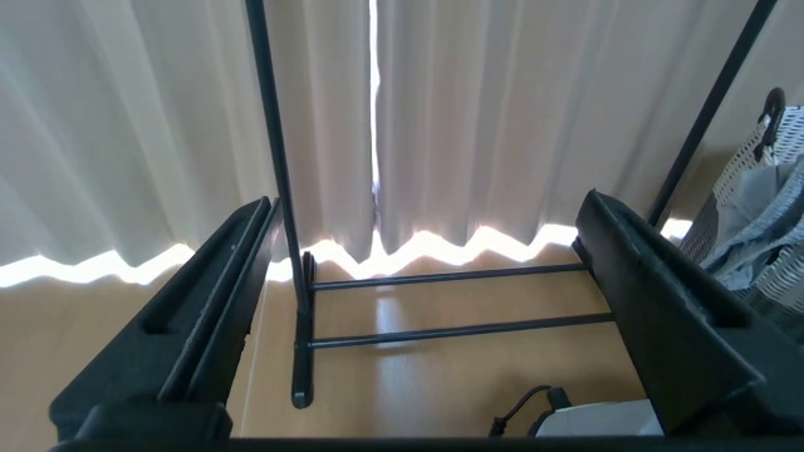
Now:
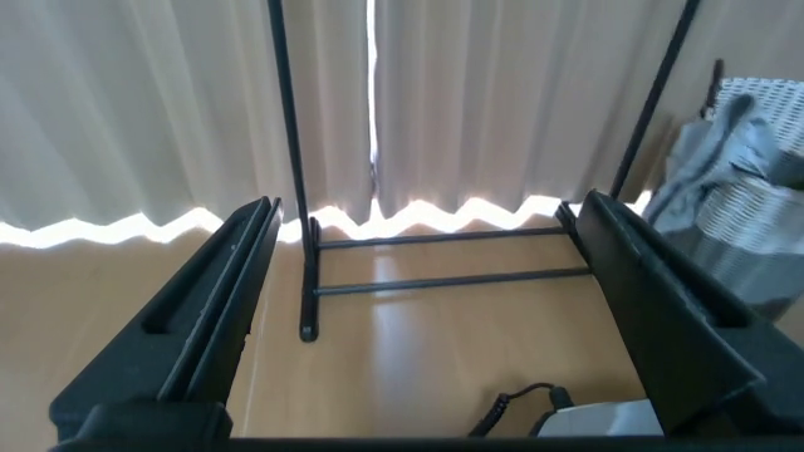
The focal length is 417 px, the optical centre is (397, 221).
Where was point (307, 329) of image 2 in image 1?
[299, 394]
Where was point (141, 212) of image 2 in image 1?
[113, 249]
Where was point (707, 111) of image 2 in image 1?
[765, 150]
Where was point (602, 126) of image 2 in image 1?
[628, 153]
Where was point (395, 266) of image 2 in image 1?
[399, 313]
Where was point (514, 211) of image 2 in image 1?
[528, 242]
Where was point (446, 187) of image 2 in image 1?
[454, 215]
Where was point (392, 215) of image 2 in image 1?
[395, 249]
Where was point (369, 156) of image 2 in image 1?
[371, 185]
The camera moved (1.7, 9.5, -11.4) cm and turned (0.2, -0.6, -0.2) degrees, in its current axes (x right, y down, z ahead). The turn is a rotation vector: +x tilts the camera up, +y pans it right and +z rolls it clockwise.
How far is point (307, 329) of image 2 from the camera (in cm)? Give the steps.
Match in image 1: (299, 394)
Lens distortion: small
With the camera's turn undone = (299, 394) rotated by (-0.2, 0.6, 0.2) degrees = (303, 395)
Parallax in y = 395 - 329 = 66 px
Pixels from centre = 395 - 221 = 174 px
Depth = (focal length × move down - pixels from centre × move ahead) / parallax = (417 × 9.5 - 174 × (-11.4)) / 66 = (3961.5 - (-1983.6)) / 66 = 5945.1 / 66 = 90.1 cm
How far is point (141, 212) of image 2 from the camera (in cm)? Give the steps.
Match in image 1: (113, 249)
Lens distortion: small
With the camera's turn undone = (113, 249) rotated by (-0.2, 0.6, 0.2) degrees = (119, 249)
Parallax in y = 249 - 212 = 37 px
Pixels from centre = 249 - 221 = 28 px
Depth = (focal length × move down - pixels from centre × move ahead) / parallax = (417 × 9.5 - 28 × (-11.4)) / 37 = (3961.5 - (-319.2)) / 37 = 4280.7 / 37 = 115.7 cm
